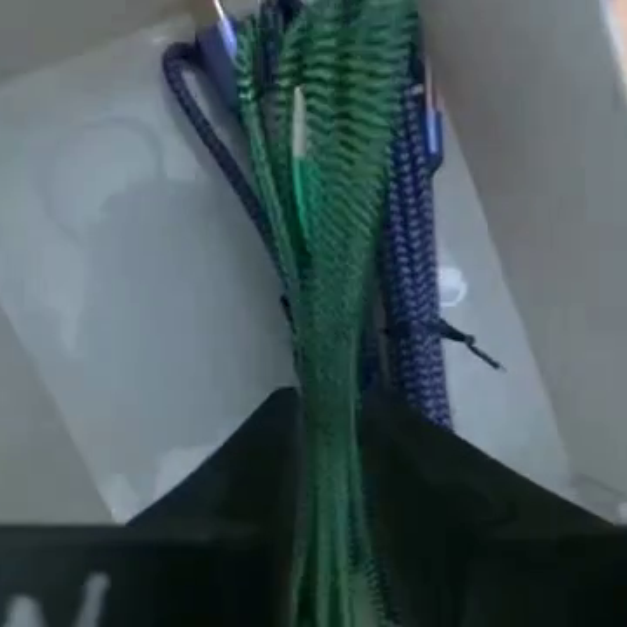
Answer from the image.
**Before grasping the white bin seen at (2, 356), should you move the gripper right? Write 1 for yes and 0 for no.**
0

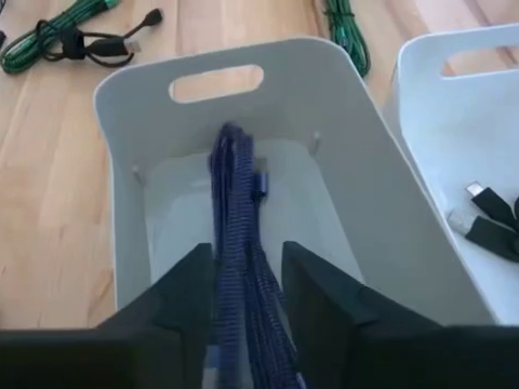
**Before grasping the white container seen at (476, 123), should you move the gripper right? Write 1 for yes and 0 for no.**
1

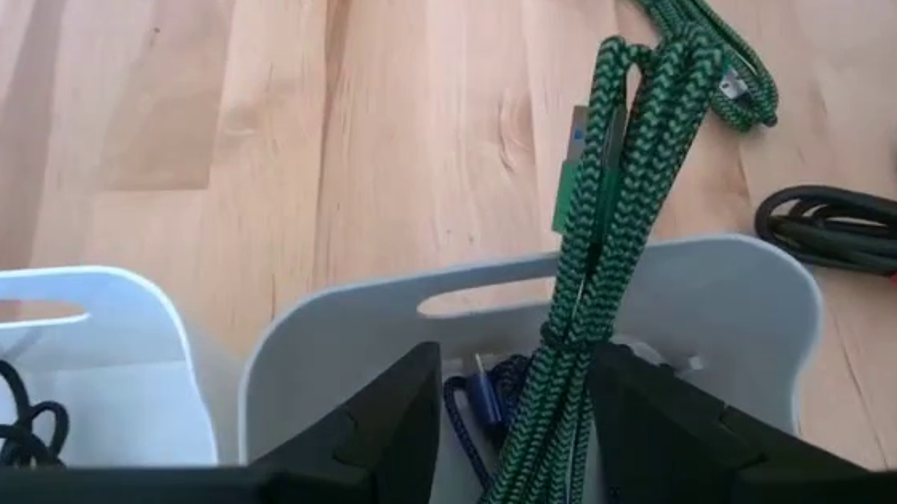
**Before grasping the white bin seen at (112, 360), should you move the gripper right? Write 1 for yes and 0 for no.**
0

